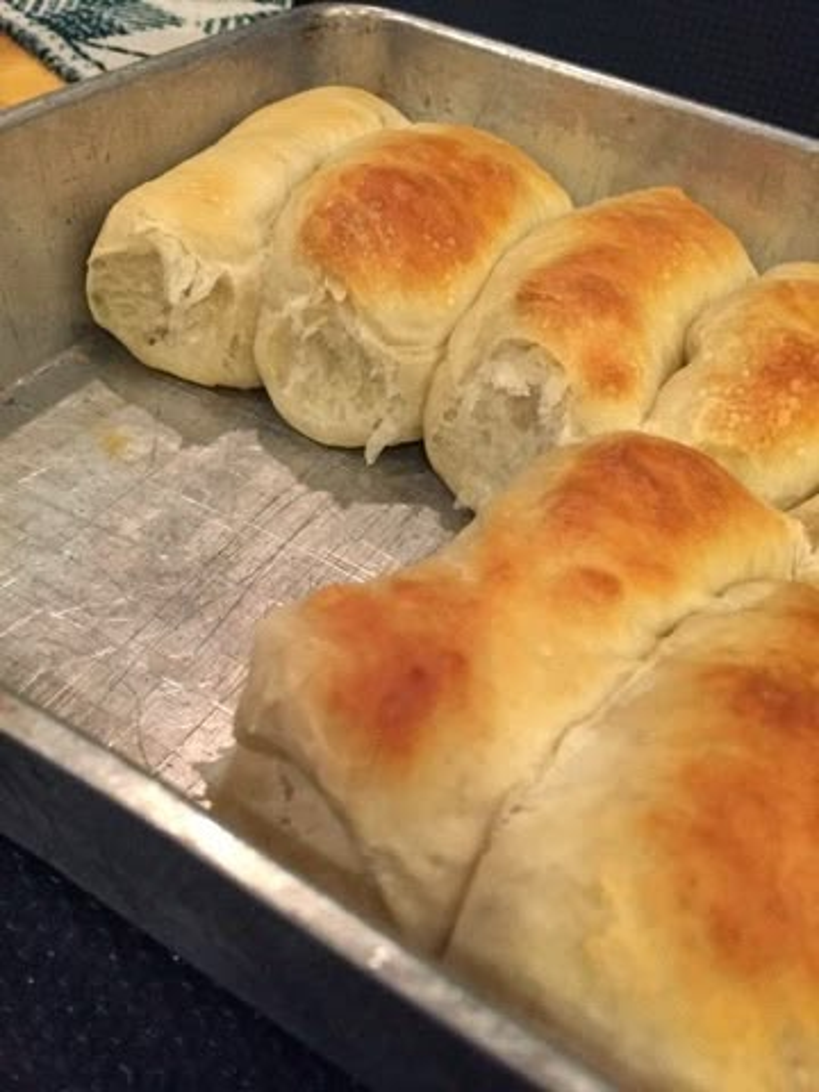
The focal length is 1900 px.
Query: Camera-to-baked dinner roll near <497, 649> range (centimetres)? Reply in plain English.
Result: Estimated at 35.4 centimeters.
